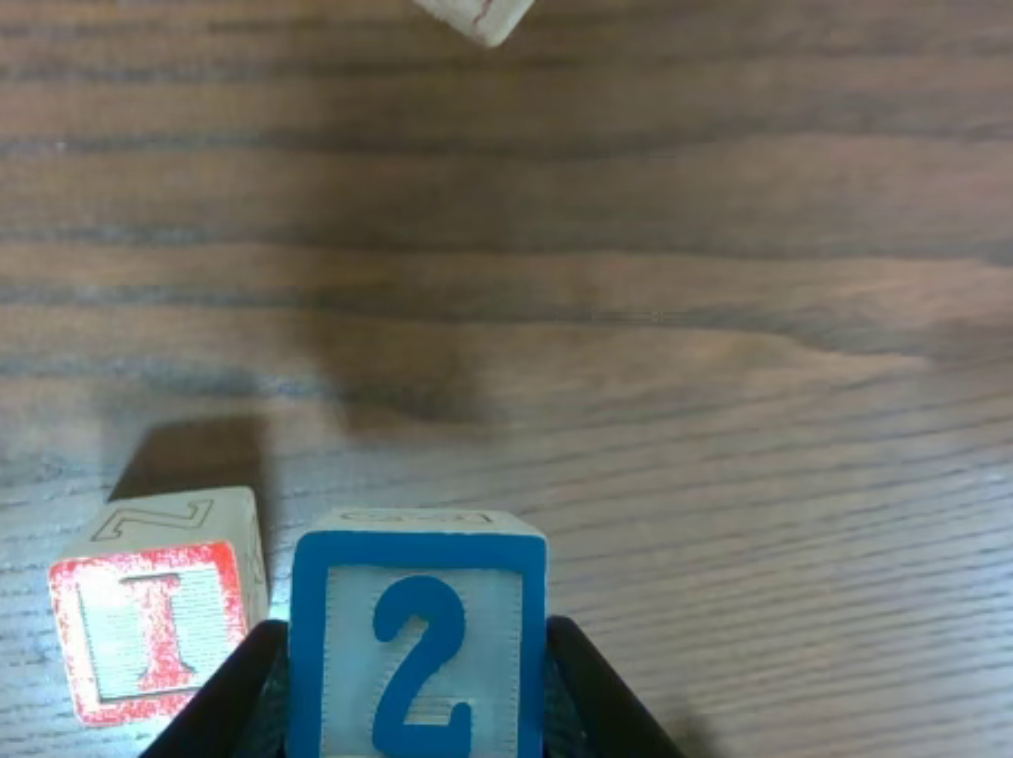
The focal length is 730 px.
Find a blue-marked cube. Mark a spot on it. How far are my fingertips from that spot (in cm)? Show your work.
Where the fingertips would meet: at (398, 658), depth ≈ 9.5 cm
Blue-marked cube: at (418, 580), depth ≈ 8.2 cm
Ahead = object depth - fingertip depth = 8.2 - 9.5 = -1.3 cm
Right of the fingertips ≈ 0.2 cm
Down from the fingertips ≈ -1.4 cm
Distance = sqrt(ahead^2 + right^2 + down^2) = sqrt((-1.3)^2 + 0.2^2 + (-1.4)^2) = 1.9 cm
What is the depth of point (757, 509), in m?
0.159
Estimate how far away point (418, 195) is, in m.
0.140
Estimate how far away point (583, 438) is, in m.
0.152
